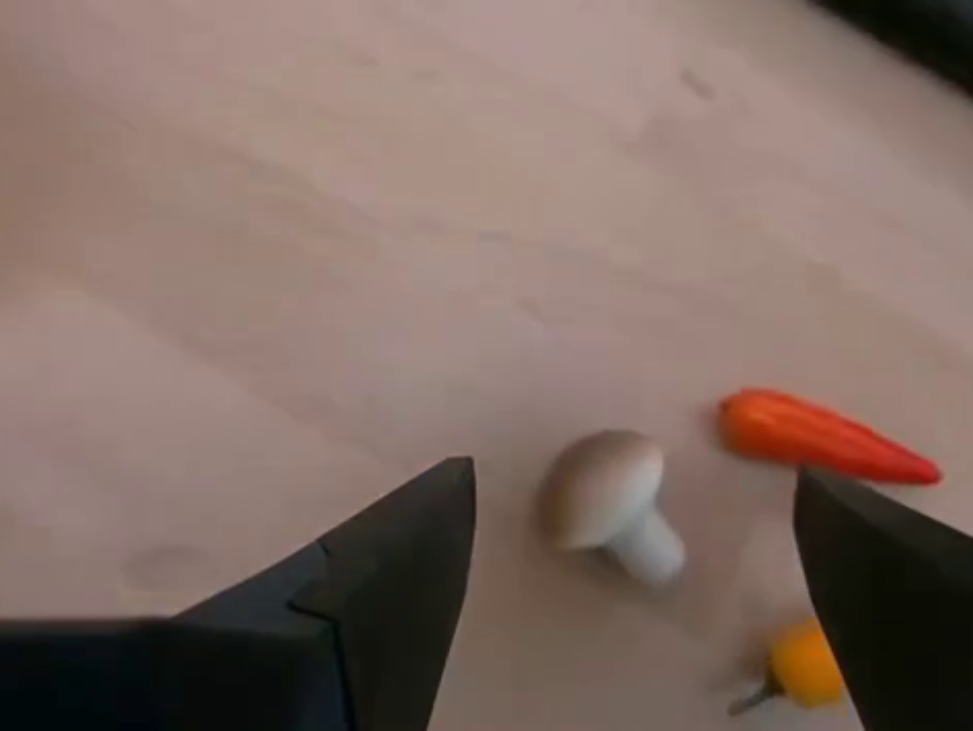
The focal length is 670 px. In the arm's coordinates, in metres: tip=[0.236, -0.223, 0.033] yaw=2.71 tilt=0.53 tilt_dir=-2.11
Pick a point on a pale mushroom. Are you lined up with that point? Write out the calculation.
Pale mushroom: at (610, 499)
Where the gripper would land: (618, 488)
Offset right in the picture ≈ -0.002 m
Offset up in the picture ≈ -0.002 m
Picture right, in the arm's axes = (cos(yaw), sin(yaw)) = (cos(2.71), sin(2.71)) = (-0.908, 0.418)
Picture up, in the arm's axes = (-sin(yaw), cos(yaw)) = (-0.418, -0.908)
Move = offset right · picture right + offset up · picture up = -0.002 · (-0.908, 0.418) + (-0.002) · (-0.418, -0.908) = (0.003, 0.001) m
New position = tip + move = (0.236, -0.223) + (0.003, 0.001) = (0.239, -0.222) m
Length of the move = √(0.003² + 0.001²) = 0.003 m
Lined up (within 0.02 m)? 0.003 < 0.02, so yes
